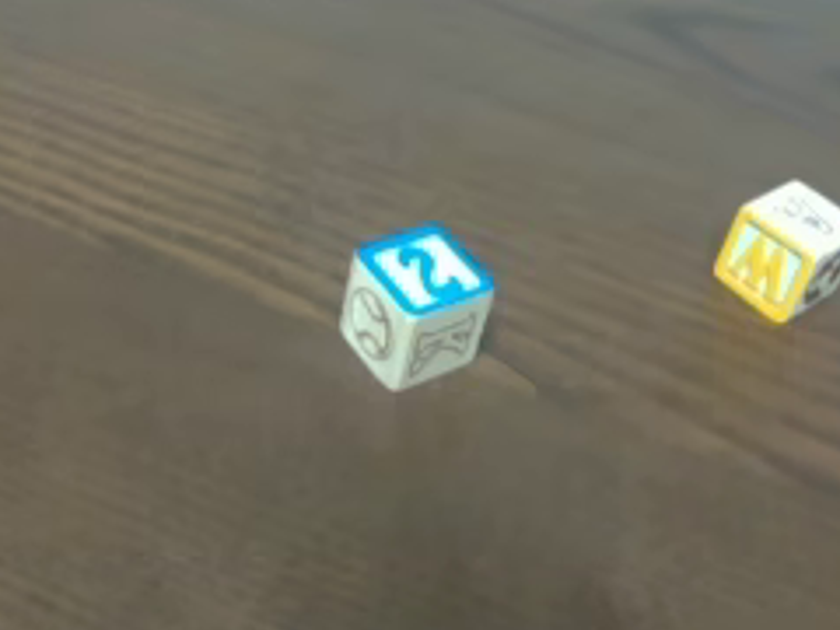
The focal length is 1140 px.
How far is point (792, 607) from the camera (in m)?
0.286
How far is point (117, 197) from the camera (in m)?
0.360
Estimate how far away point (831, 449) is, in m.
0.329
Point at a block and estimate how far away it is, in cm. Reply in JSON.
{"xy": [418, 292], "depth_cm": 30.3}
